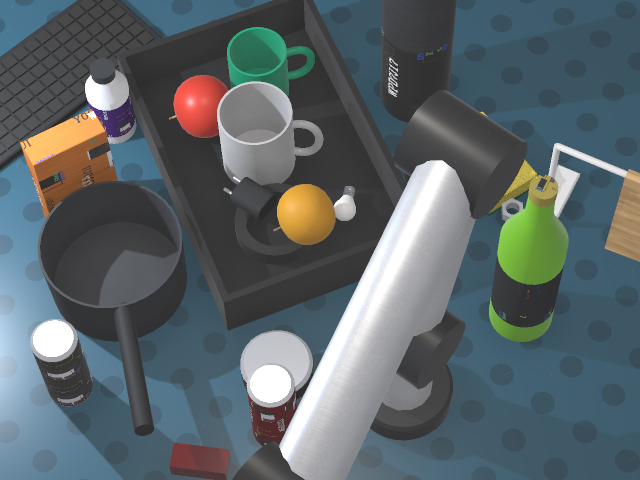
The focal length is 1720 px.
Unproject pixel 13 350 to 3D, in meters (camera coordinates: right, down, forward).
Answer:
(-0.367, 0.132, 2.060)

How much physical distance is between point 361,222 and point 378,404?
591mm

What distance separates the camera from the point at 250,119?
217.1cm

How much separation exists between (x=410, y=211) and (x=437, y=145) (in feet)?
0.23

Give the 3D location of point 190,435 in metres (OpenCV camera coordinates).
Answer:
(-0.151, 0.227, 2.003)

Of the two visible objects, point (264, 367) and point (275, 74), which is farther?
point (275, 74)

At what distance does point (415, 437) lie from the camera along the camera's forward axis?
1.99 m

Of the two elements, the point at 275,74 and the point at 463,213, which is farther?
the point at 275,74

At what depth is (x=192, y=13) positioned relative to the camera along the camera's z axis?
90.20 inches

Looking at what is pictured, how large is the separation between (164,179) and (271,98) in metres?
0.17

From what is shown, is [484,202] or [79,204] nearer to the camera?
[484,202]

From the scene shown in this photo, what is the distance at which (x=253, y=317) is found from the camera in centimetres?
206.4

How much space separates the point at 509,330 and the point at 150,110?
551 millimetres

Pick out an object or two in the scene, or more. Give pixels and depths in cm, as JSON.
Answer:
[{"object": "mug", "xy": [256, 123], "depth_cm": 218.1}, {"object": "can", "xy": [61, 362], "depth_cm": 191.4}]

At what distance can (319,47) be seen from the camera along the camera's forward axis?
2.23 metres

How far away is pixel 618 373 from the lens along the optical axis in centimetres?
202.9

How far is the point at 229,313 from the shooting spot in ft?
6.66

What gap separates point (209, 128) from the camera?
214.4 cm
